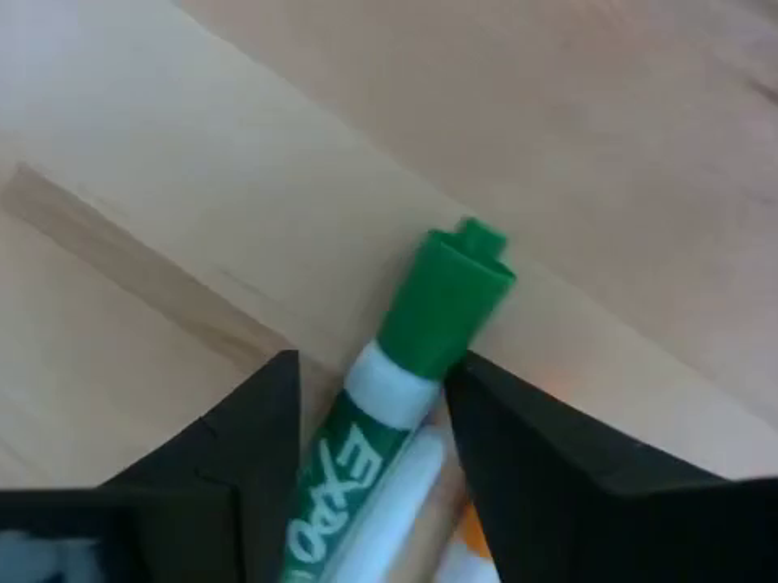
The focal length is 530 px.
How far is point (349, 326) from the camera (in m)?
0.106
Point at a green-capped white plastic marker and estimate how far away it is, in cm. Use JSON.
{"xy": [457, 282], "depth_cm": 8.8}
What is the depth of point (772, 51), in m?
0.083
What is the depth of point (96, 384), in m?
0.118
